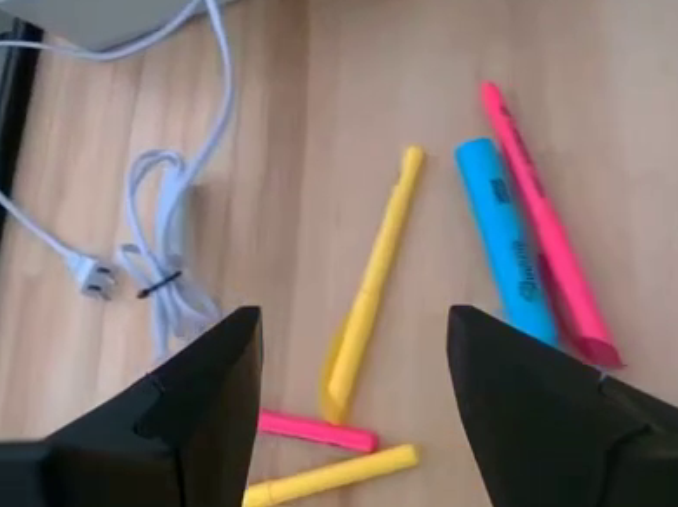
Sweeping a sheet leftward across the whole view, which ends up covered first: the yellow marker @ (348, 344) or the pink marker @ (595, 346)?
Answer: the pink marker
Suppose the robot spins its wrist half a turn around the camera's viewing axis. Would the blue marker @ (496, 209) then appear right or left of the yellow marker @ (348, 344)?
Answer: left
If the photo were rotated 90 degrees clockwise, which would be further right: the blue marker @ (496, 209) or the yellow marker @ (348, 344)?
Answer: the blue marker
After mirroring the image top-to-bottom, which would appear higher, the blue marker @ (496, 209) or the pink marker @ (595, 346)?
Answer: the pink marker
